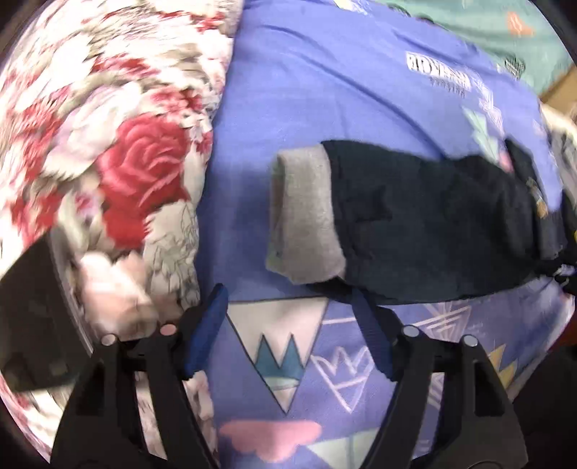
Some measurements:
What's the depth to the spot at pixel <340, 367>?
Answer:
approximately 16.5 centimeters
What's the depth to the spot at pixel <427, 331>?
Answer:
approximately 17.6 centimeters
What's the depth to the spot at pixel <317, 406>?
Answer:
approximately 15.0 centimeters
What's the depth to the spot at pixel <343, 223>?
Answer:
approximately 16.7 centimeters
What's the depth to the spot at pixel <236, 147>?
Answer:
approximately 21.7 centimeters
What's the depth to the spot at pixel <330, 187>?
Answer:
approximately 16.5 centimeters
